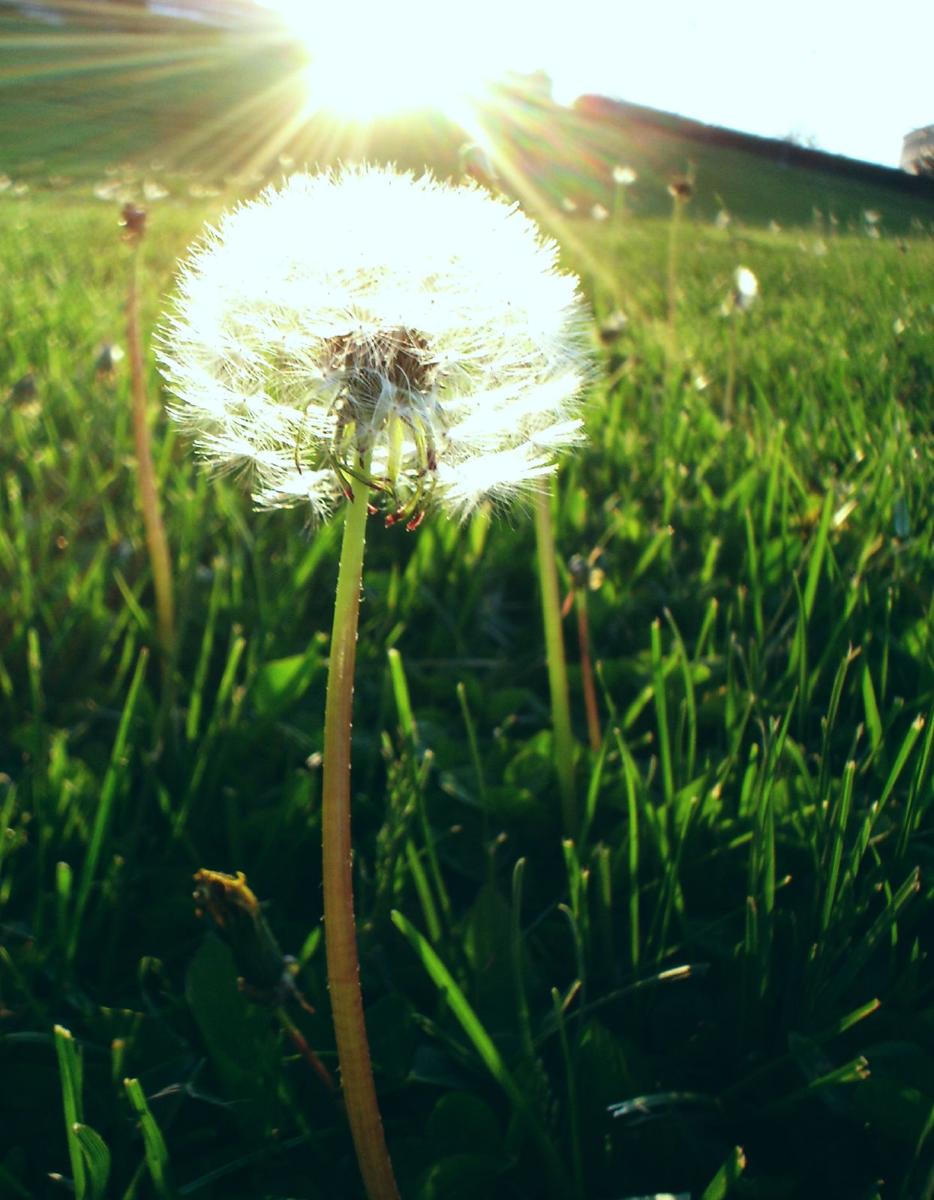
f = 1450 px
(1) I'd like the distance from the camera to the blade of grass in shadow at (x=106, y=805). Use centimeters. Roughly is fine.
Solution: 26 cm
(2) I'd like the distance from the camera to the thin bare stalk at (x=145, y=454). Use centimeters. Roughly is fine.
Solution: 32 cm
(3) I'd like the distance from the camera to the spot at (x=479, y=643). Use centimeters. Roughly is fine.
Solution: 38 cm
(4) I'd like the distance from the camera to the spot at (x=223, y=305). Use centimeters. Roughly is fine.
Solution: 23 cm
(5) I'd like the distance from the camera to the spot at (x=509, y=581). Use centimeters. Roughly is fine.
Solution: 42 cm
